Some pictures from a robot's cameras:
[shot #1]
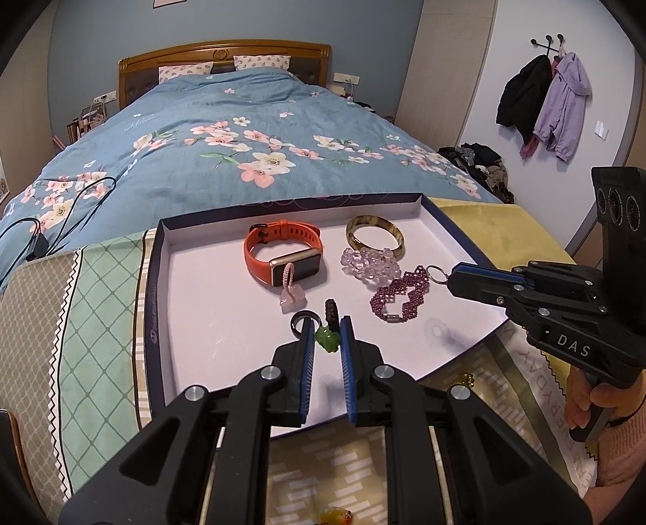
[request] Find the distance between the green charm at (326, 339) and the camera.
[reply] 12.3 centimeters
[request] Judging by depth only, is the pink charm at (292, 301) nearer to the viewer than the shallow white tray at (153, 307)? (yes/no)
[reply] no
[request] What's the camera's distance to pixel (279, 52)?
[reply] 144.7 centimeters
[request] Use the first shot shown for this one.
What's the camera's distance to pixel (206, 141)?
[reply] 48.6 centimeters
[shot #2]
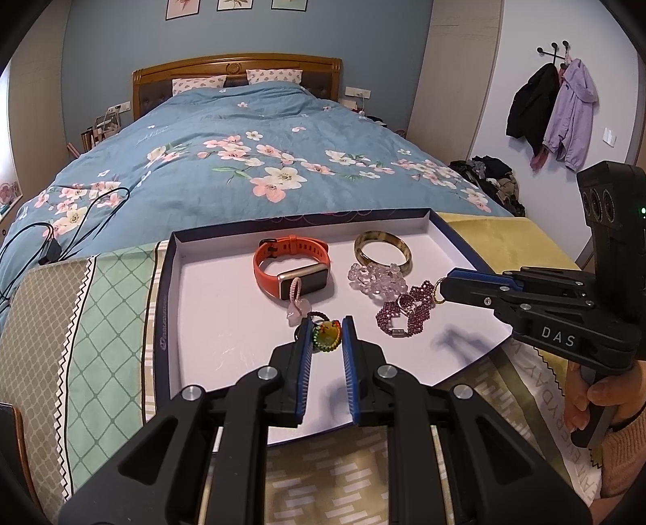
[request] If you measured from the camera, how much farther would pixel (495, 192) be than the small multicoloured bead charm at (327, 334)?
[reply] 112.3 centimeters
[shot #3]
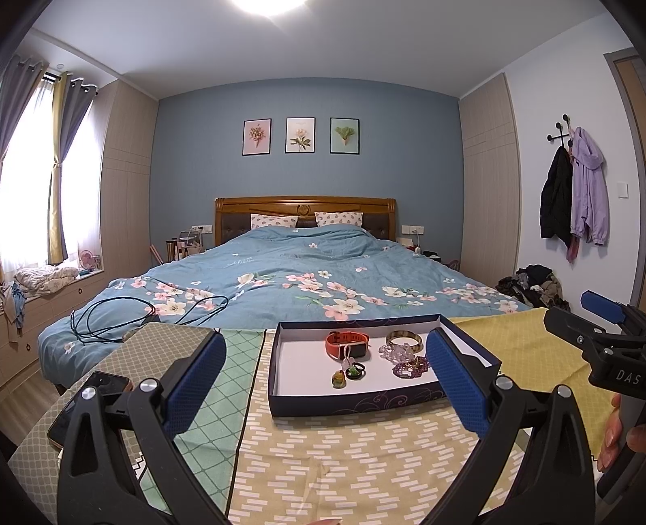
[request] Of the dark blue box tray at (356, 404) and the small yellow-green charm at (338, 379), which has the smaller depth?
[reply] the dark blue box tray
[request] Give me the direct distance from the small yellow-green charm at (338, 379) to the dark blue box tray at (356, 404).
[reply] 6.0 centimeters
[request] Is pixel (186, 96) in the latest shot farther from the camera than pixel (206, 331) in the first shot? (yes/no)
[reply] yes
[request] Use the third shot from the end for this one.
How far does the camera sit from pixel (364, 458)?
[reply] 11.5 centimeters
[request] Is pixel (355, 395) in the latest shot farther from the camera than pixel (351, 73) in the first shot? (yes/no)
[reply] no
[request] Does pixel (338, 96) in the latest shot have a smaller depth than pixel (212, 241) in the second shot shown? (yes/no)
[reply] no
